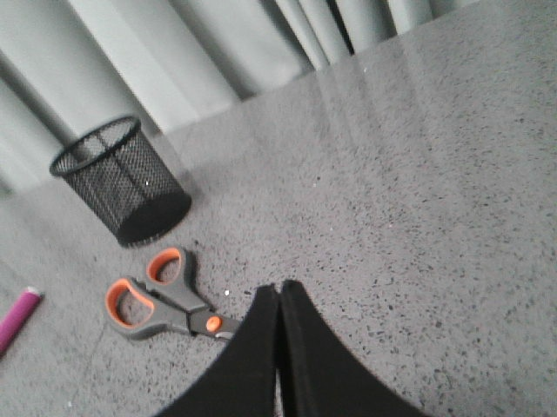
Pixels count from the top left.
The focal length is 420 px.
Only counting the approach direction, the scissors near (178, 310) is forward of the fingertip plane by 15.1 cm.
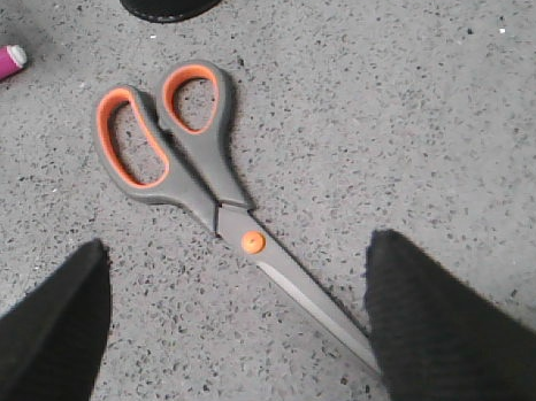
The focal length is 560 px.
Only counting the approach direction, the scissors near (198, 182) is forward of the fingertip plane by 14.5 cm.
